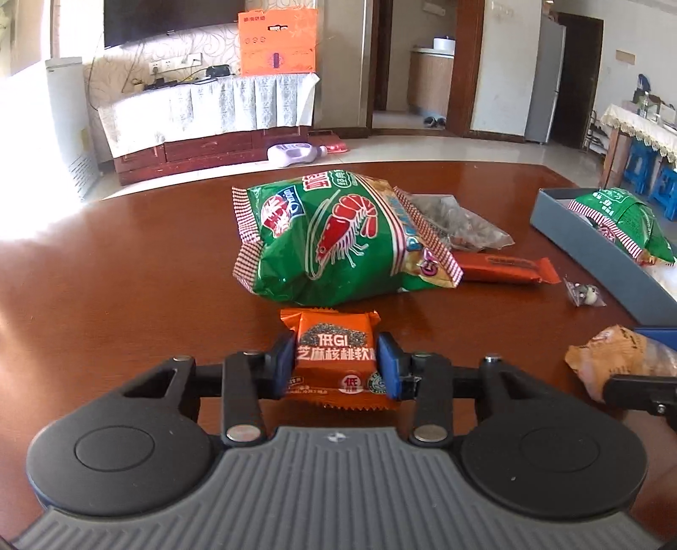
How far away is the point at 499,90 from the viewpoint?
91.22 inches

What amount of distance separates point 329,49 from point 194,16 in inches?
36.52

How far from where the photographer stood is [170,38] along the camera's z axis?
1.407 metres

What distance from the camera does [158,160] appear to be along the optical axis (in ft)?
5.027

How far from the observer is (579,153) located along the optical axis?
3.071m

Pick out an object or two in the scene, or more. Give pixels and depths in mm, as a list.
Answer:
- orange packet (334,360): 132 mm

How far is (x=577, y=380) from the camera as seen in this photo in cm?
15.1

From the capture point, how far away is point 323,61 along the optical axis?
70.61 inches

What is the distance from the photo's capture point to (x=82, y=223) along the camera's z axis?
28.9 cm

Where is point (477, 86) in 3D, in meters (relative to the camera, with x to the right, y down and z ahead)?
(1.207, -1.561, 2.244)

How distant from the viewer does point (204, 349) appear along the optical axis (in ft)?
0.567

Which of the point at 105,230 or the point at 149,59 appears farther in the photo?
the point at 149,59

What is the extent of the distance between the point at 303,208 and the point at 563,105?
4898 millimetres

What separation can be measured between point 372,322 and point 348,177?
99mm

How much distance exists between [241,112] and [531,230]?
1.626 metres

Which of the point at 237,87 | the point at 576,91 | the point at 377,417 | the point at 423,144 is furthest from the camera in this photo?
the point at 576,91

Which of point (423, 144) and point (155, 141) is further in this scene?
point (423, 144)

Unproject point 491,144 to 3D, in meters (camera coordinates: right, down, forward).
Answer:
(1.392, -1.108, 2.490)
